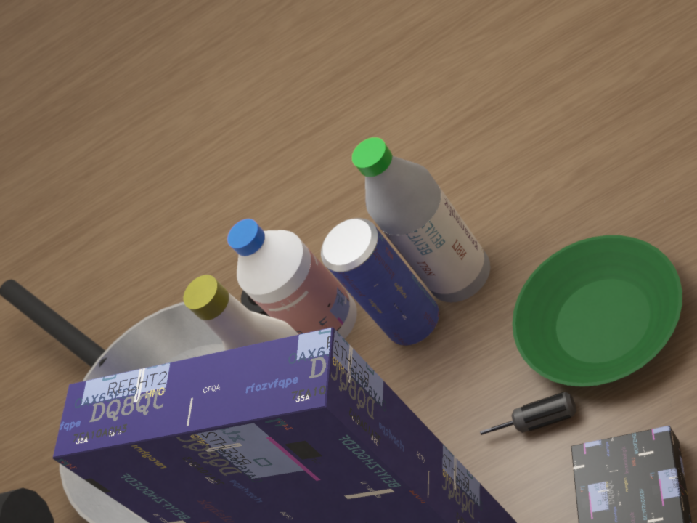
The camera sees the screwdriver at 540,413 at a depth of 38 inches.
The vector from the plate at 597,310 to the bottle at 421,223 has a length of 6 inches.
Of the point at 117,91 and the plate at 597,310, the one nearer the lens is the plate at 597,310.
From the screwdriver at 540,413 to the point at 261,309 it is 13 inches.
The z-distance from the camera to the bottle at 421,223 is 40 inches.
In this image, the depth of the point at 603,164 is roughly 44 inches.
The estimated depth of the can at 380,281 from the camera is 40 inches.
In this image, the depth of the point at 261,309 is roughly 47 inches.
